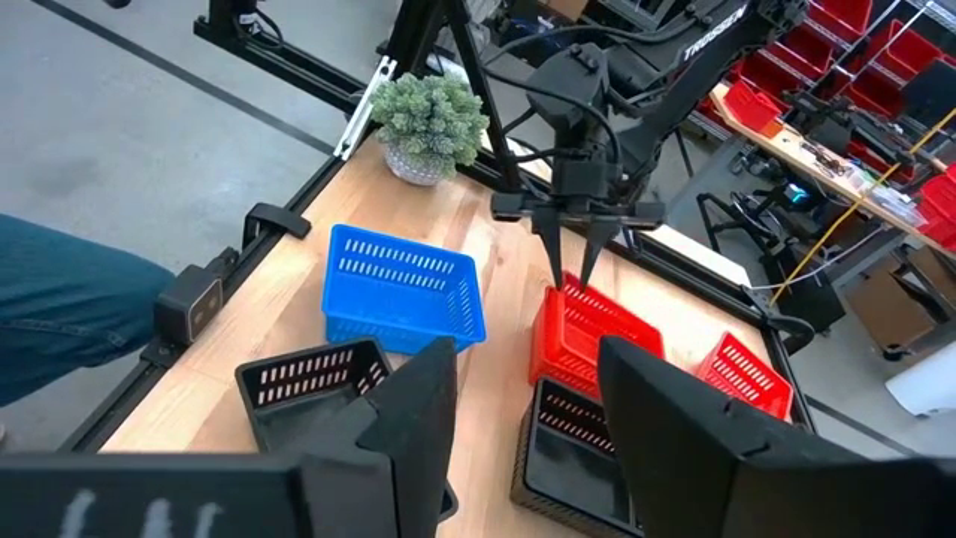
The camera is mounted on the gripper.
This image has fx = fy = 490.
Taken left-right from the claw, the black basket @ x=553, y=471 is located 0.054 m to the right.
To line the gripper up with the black basket @ x=553, y=471 in its own frame, it must move 0.281 m down.
Measured at the fingertips, my distance to the blue basket @ x=399, y=293 is 0.425 m.
For the fingertips to be even with the black basket @ x=553, y=471, the arm must advance 0.268 m.
